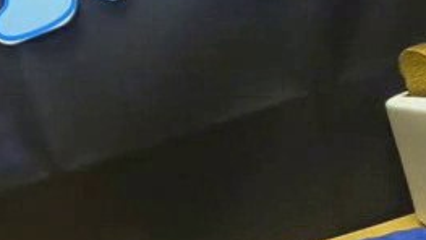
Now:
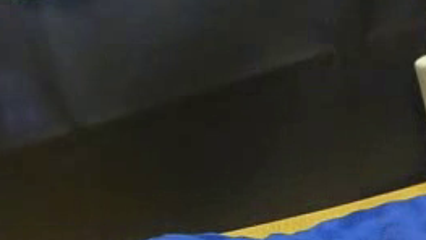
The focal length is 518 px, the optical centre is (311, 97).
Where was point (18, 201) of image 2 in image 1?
out of view
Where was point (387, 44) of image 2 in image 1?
[359, 85]
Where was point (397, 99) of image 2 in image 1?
[369, 140]
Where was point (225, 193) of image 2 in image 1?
[204, 234]
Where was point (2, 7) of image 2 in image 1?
out of view
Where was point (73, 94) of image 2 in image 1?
[54, 138]
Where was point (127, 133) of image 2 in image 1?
[107, 176]
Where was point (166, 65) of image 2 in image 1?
[143, 109]
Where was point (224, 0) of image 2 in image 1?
[198, 45]
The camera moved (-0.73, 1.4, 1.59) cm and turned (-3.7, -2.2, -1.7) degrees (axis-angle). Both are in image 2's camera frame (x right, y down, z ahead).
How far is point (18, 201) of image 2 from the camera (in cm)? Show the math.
In image 1: out of view, so can't triangulate
Depth ≈ 57.1 cm
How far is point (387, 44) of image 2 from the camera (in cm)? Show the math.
In image 1: (359, 85)
Lens distortion: too large to triangulate
Depth ≈ 57.6 cm
